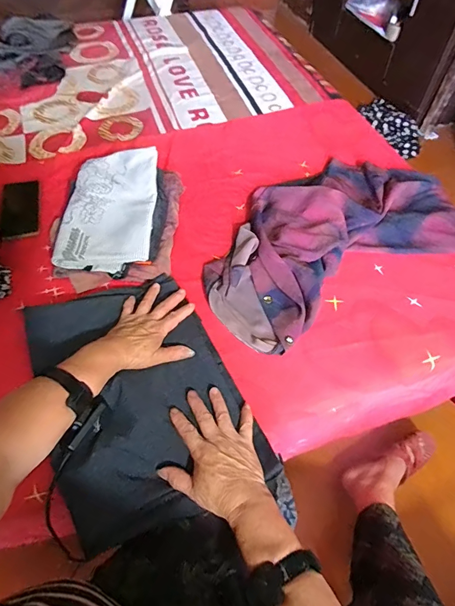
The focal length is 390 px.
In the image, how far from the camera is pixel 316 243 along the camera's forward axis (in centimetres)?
72.8

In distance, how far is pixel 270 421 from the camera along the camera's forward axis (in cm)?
59.7

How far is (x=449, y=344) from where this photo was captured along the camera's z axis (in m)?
0.649

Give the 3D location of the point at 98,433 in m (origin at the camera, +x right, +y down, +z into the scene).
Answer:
(-0.171, 0.172, 0.522)

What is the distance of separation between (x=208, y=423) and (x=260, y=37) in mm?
1403

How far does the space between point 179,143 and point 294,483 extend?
0.942 meters

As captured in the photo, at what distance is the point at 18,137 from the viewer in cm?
96.0

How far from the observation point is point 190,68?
4.034ft

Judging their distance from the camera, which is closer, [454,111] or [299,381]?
[299,381]

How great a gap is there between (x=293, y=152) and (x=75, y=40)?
87.5 centimetres

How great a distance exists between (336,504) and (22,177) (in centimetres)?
108.7

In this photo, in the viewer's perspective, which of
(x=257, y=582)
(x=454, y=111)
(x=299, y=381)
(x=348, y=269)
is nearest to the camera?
(x=257, y=582)

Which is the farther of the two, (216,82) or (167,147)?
(216,82)

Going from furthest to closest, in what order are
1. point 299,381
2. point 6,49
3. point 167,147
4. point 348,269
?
point 6,49 > point 167,147 > point 348,269 > point 299,381

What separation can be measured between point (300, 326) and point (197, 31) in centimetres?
123.5

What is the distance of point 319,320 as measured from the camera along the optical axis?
2.205ft

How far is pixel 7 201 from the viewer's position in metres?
0.828

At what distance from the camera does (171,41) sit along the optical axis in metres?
1.333

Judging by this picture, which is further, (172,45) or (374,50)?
(374,50)

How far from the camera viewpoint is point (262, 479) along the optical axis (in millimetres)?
491

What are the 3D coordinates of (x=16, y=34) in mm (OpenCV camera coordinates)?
(-639, -812, 1189)

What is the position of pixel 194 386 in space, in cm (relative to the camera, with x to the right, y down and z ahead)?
(-4.8, 12.2, 57.8)

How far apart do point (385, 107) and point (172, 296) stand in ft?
6.699
